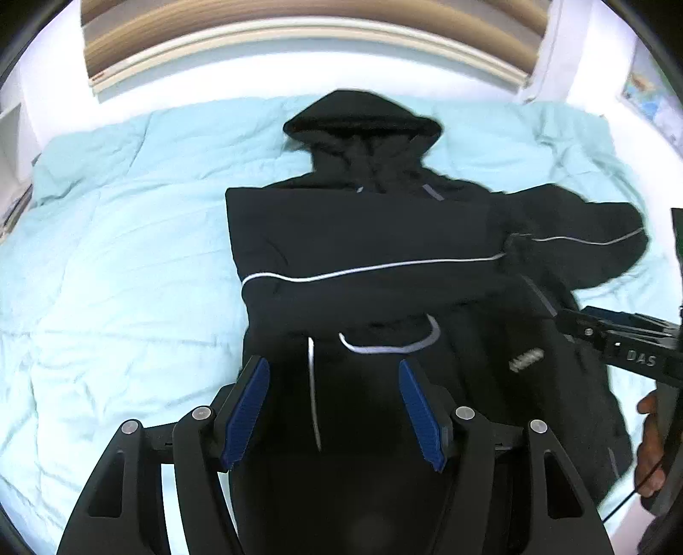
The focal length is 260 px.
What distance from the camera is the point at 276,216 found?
347 mm

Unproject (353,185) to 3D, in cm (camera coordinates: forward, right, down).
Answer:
(40.9, 2.5, -17.0)

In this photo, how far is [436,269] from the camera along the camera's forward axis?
33.6 cm

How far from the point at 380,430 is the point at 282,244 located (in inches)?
9.67

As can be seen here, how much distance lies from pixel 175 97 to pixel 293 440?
822 mm

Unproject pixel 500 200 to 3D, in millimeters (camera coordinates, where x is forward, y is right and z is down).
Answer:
(433, 327, -177)

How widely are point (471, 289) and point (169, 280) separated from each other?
415mm

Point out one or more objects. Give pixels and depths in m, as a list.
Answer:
- black jacket (384, 238): 0.349 m

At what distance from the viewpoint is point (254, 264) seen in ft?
1.00

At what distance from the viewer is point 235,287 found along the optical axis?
0.31 m

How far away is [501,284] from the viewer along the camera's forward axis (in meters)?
0.33

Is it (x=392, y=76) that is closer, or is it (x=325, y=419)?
(x=325, y=419)

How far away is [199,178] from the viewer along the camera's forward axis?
412mm

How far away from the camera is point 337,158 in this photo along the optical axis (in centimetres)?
43.6

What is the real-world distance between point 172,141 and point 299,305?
0.53 meters

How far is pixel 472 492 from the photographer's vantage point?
4.2 centimetres

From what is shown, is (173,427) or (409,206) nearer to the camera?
(173,427)
